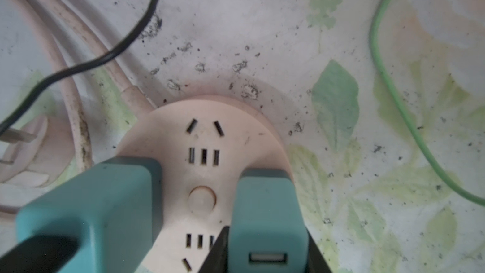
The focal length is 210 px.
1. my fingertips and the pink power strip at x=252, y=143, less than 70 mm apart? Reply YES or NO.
YES
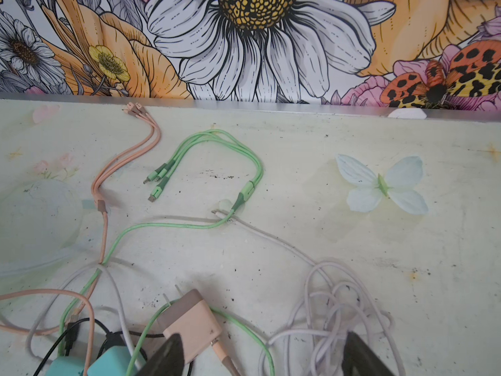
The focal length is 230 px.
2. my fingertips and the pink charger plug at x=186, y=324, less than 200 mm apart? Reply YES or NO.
YES
